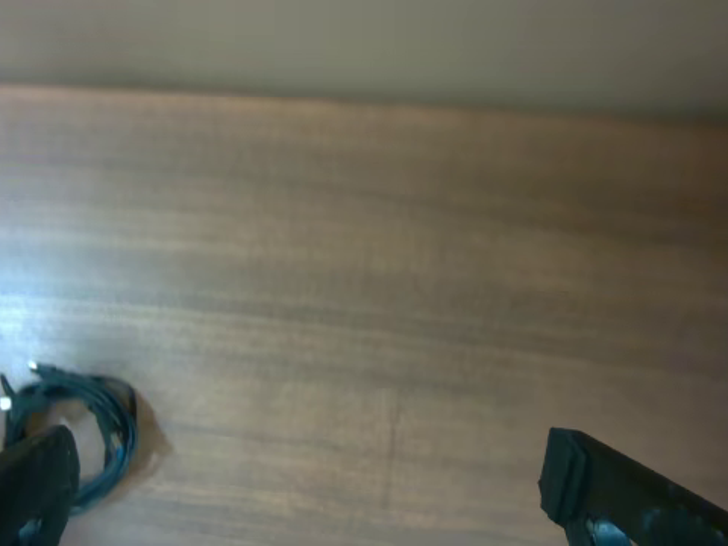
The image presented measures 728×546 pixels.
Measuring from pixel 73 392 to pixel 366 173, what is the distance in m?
0.317

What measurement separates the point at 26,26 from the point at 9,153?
0.400 ft

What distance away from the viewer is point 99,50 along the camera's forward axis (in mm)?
458

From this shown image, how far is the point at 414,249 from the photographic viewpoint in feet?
1.477

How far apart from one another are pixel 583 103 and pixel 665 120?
0.269 ft

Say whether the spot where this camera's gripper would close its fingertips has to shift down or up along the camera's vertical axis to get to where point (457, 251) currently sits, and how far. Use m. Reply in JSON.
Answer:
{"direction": "up", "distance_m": 0.054}

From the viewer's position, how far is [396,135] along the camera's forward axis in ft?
1.617

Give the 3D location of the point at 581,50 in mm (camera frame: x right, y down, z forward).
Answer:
(194, -199, 457)

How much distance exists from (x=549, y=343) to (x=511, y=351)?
0.110 feet

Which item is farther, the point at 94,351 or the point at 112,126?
the point at 112,126

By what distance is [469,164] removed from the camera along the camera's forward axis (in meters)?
0.487

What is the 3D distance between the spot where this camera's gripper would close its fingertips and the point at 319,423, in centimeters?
31.0

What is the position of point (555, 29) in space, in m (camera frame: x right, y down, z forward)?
(0.164, -0.209, 0.436)

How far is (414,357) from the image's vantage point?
16.36 inches

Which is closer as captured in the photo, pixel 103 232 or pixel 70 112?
pixel 103 232

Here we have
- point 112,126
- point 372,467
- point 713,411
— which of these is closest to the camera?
point 372,467

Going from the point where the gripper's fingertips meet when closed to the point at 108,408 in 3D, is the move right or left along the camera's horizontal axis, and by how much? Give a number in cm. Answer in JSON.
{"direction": "left", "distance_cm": 18.5}

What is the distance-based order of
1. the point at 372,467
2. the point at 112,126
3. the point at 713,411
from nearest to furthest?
1. the point at 372,467
2. the point at 713,411
3. the point at 112,126

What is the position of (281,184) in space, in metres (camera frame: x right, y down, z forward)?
(-0.079, -0.085, 0.465)

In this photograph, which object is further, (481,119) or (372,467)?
(481,119)

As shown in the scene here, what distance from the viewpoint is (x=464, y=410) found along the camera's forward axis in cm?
40.4

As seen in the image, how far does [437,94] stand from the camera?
51.0 centimetres

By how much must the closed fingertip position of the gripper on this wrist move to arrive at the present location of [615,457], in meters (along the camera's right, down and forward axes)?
(0.049, -0.005, -0.012)

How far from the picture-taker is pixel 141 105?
1.598 feet

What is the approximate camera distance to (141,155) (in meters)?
0.466

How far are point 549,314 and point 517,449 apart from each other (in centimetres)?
11.7

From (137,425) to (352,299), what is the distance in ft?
0.667
